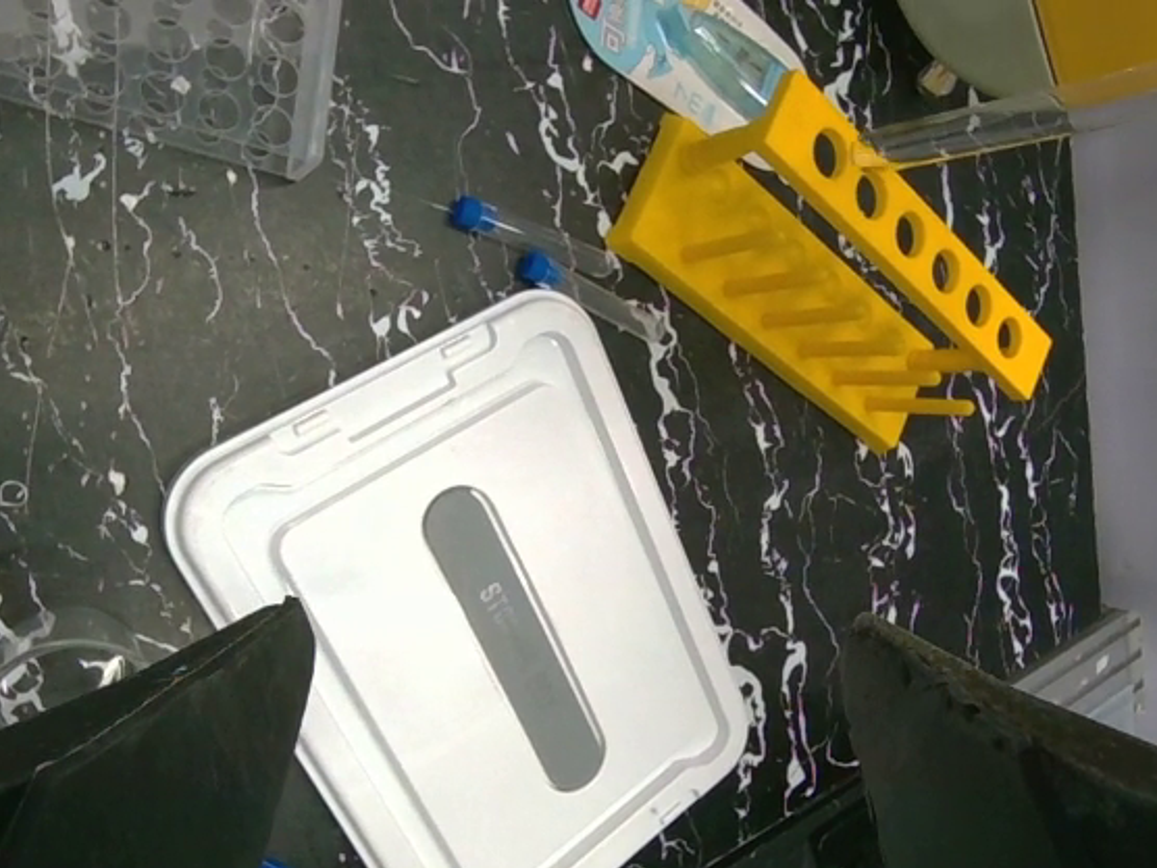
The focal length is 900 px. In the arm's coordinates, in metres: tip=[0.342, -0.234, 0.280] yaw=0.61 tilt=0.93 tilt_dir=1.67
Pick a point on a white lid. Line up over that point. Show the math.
White lid: pixel (490, 627)
Going straight down, the gripper lands at: (235, 496)
Error right in the picture ≈ 0.111 m
Error up in the picture ≈ -0.067 m
Picture right, in the arm's axes = (cos(yaw), sin(yaw)) = (cos(0.61), sin(0.61)) = (0.820, 0.573)
Picture up, in the arm's axes = (-sin(yaw), cos(yaw)) = (-0.573, 0.820)
Move = error right * picture right + error up * picture up = 0.111 * (0.820, 0.573) + (-0.067) * (-0.573, 0.820) = (0.129, 0.009) m
Target = tip + move = (0.342, -0.234) + (0.129, 0.009) = (0.471, -0.225) m
Length of the move = sqrt(0.129^2 + 0.009^2) = 0.129 m
Lined up before moving (within 0.02 m)? 0.129 >= 0.02, so no
